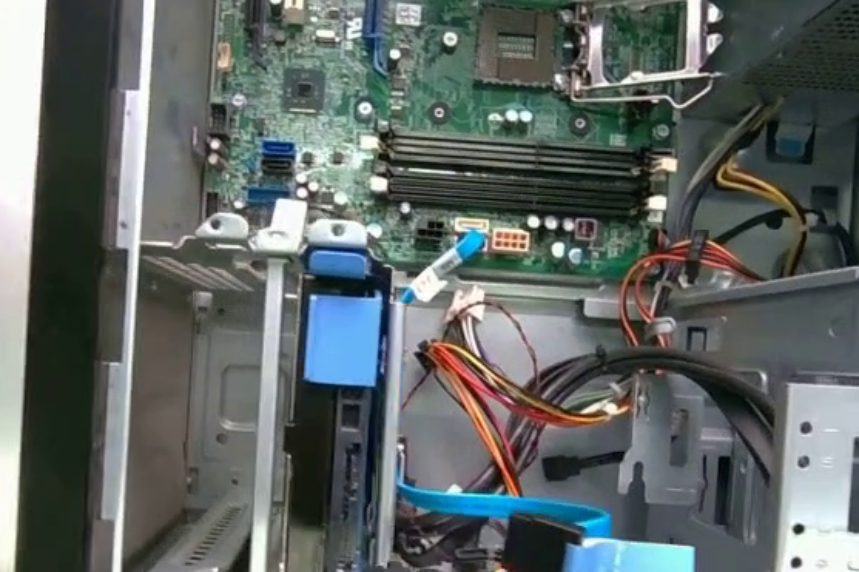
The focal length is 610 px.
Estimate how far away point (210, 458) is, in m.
0.335
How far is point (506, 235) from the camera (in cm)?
31.4
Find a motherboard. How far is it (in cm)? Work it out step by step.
Location: (404, 107)
Opposite edges: (208, 130), (673, 130)
Size in the image = 673 - 208 = 465 px
True size: about 24.3 cm
Distance from the camera = focal length * true size / size in the image = 610 * 24.3 / 465 = 31.9 cm
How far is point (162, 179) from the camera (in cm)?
26.6
